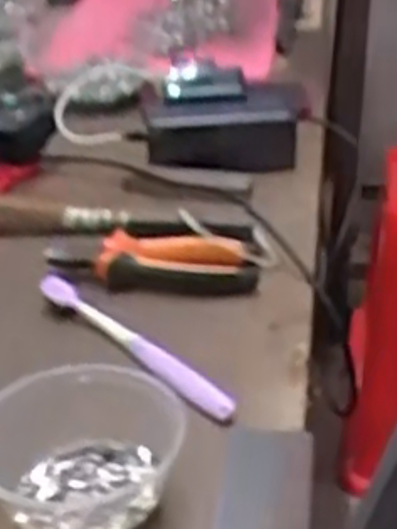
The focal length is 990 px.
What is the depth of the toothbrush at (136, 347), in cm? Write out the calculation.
Opposite edges: (43, 278), (233, 417)
Real size across the line of sight ≈ 15.0 cm
Size in the image = √((233 - 43)² + (417 - 278)²) = 235 px
Depth = focal length · real size / size in the image = 990 · 15.0 / 235 = 63.2 cm
